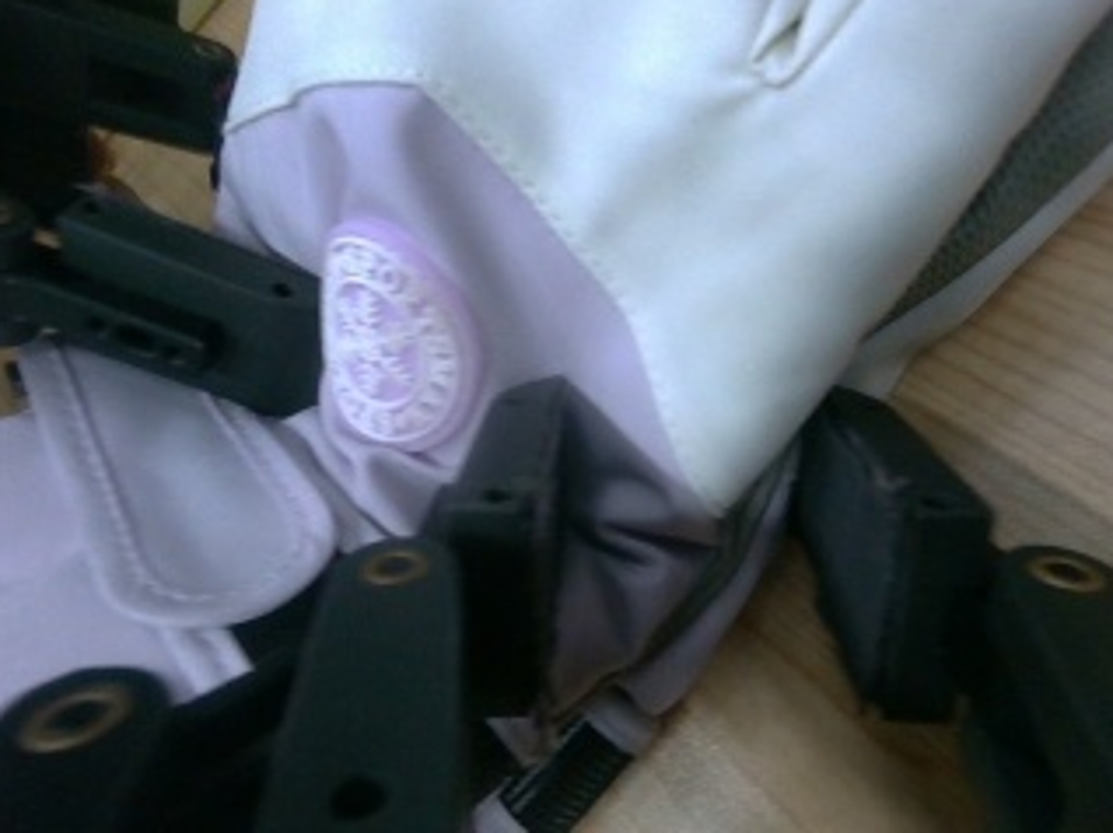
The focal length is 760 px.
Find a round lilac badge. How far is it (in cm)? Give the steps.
Position in the image: (400, 330)
Edge pixels: (400, 232), (400, 446)
Size in pixels = 446 − 232 = 214 px
Physical size ≈ 2.5 cm
Distance from the camera = focal length × physical size / size in pixels = 760 × 2.5 / 214 = 8.9 cm
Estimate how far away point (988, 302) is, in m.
0.111
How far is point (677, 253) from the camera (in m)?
0.080
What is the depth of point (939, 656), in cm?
7.3
